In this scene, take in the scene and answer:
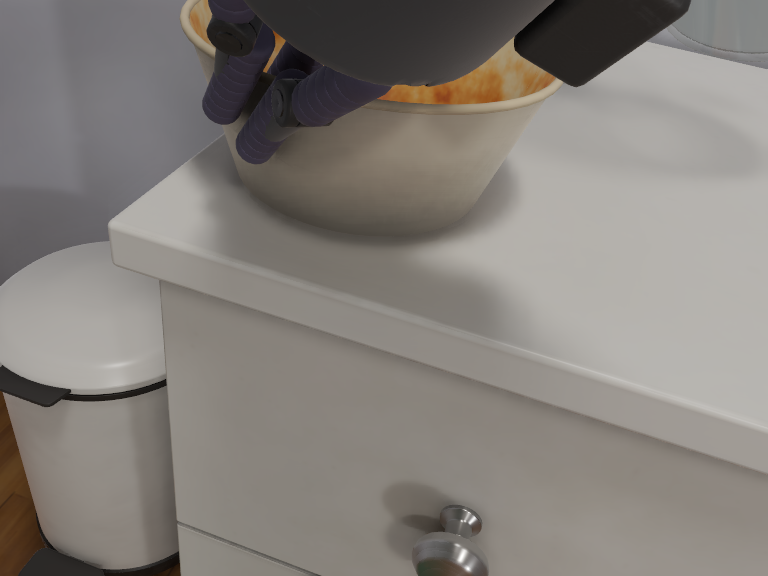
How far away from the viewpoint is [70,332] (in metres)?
0.69

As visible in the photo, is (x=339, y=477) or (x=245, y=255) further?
(x=339, y=477)

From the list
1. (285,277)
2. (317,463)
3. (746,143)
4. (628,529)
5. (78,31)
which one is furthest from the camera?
(78,31)

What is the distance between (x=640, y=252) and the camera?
302 mm

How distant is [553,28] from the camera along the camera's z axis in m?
0.15

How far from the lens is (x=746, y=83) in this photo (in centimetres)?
52.5

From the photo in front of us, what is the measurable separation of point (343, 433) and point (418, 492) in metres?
0.04

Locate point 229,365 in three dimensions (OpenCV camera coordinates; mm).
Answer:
(-69, 35, 306)

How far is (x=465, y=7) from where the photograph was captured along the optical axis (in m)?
0.12

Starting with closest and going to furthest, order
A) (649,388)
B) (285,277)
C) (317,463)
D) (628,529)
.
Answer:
(649,388), (285,277), (628,529), (317,463)

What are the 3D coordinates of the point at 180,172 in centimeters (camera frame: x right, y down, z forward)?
(-9.0, -5.1, 30.1)

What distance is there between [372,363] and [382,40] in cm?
16.5

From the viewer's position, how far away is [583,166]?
364 mm

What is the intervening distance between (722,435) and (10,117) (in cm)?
92.4

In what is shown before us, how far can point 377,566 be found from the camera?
1.178 feet

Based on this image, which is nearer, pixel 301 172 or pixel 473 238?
pixel 301 172

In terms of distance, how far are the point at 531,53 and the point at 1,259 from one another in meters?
1.08

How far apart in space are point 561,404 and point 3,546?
35.73 inches

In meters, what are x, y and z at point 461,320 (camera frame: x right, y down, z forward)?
(0.028, 0.012, 0.246)

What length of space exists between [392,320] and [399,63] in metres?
0.12

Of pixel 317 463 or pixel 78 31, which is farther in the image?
pixel 78 31

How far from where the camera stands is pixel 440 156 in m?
0.24

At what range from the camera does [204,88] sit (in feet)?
2.54
